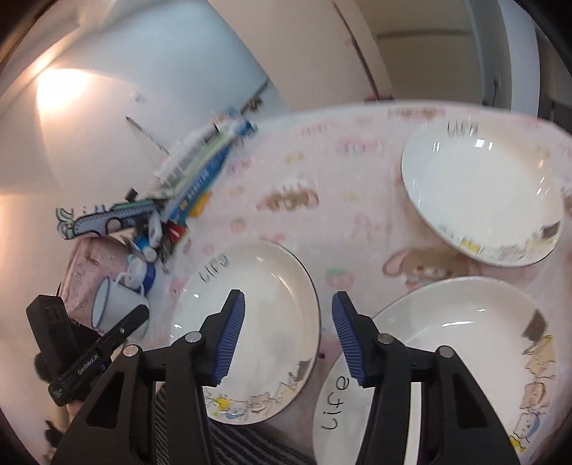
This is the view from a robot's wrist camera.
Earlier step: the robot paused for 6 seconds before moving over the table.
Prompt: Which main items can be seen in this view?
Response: White plates, a patterned tablecloth, a cup, and black gripper fingers

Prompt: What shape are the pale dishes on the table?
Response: Round

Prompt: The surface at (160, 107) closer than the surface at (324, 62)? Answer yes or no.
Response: no

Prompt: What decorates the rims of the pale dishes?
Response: Small cartoon-like pictures and dark printed lettering decorate the rims.

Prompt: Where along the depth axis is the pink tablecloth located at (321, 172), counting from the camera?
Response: Its depth is about 30.2 centimeters.

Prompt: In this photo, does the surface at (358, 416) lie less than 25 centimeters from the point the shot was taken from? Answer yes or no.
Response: yes

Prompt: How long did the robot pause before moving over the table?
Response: The robot paused for 6 seconds.

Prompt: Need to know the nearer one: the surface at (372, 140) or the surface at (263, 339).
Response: It's the surface at (263, 339).

